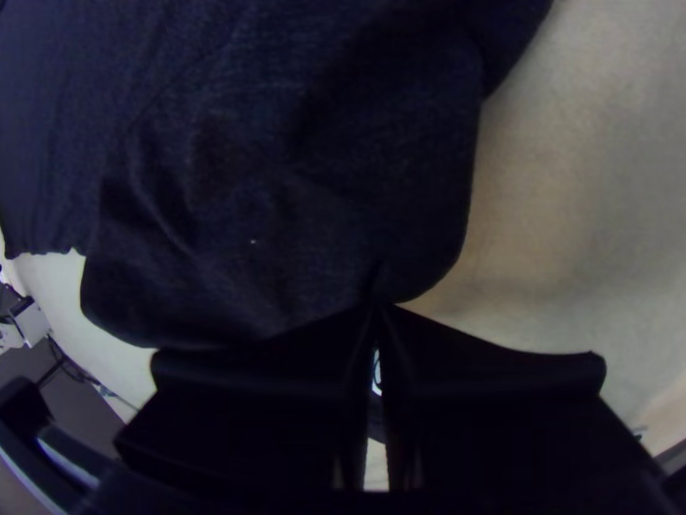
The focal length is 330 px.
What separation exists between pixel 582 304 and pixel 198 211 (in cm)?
13.3

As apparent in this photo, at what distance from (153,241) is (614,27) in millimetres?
174

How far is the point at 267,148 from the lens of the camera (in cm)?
8.6

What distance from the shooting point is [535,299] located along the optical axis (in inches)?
3.50

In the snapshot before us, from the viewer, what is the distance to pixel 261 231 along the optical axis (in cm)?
10.2

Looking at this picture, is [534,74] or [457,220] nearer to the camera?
[534,74]

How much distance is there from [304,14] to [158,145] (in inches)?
2.67

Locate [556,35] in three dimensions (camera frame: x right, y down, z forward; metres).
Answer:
(0.051, -0.053, 0.053)

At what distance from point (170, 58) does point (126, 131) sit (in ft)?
0.12

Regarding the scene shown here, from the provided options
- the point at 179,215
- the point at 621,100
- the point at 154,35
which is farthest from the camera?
the point at 179,215

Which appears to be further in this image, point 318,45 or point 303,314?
point 303,314

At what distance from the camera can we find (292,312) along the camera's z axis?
117 mm

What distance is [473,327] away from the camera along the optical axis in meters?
0.10

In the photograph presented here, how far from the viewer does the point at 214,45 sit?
74 mm

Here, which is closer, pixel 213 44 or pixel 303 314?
pixel 213 44

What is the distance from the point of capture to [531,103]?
2.52 inches

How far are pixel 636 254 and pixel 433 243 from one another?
68 millimetres

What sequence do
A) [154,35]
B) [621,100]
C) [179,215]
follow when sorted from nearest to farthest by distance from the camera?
[621,100] → [154,35] → [179,215]

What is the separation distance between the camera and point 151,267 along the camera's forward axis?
12.9 cm

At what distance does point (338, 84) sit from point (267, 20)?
2.7 cm

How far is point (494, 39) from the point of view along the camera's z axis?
0.187 ft

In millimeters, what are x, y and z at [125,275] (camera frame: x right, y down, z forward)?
(-107, 12, 135)

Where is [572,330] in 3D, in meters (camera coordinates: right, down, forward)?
(0.077, 0.028, 0.090)
